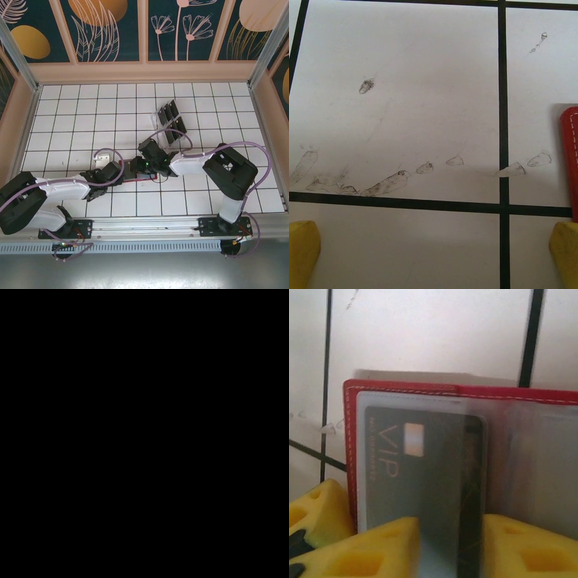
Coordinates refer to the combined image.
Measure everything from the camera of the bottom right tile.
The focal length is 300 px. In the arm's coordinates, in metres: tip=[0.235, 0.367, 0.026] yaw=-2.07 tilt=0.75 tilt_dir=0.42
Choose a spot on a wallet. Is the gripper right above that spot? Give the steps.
Wallet: at (429, 388)
Going straight down, the gripper lands at: (467, 522)
Gap right in the image ≈ -0.013 m
Gap up in the image ≈ 0.045 m
Image right, in the arm's axes = (cos(yaw), sin(yaw)) = (cos(-2.07), sin(-2.07)) = (-0.479, -0.878)
Image up, in the arm's axes = (-sin(yaw), cos(yaw)) = (0.878, -0.479)
Move = gap right · image right + gap up · image up = -0.013 · (-0.479, -0.878) + 0.045 · (0.878, -0.479) = (0.046, -0.010) m
Goal = tip + move = (0.235, 0.367) + (0.046, -0.010) = (0.281, 0.357) m
Distance to move = √(0.046² + (-0.010)²) = 0.047 m
Lined up (within 0.02 m)? 0.047 ≥ 0.02, so no
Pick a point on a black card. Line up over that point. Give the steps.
Black card: at (429, 478)
Going straight down, the gripper lands at: (467, 522)
Gap right in the image ≈ -0.013 m
Gap up in the image ≈ 0.013 m
Image right, in the arm's axes = (cos(yaw), sin(yaw)) = (cos(-2.07), sin(-2.07)) = (-0.479, -0.878)
Image up, in the arm's axes = (-sin(yaw), cos(yaw)) = (0.878, -0.479)
Move = gap right · image right + gap up · image up = -0.013 · (-0.479, -0.878) + 0.013 · (0.878, -0.479) = (0.018, 0.005) m
Goal = tip + move = (0.235, 0.367) + (0.018, 0.005) = (0.253, 0.372) m
Distance to move = √(0.018² + 0.005²) = 0.019 m
Already lined up (within 0.02 m)? 0.019 < 0.02, so yes
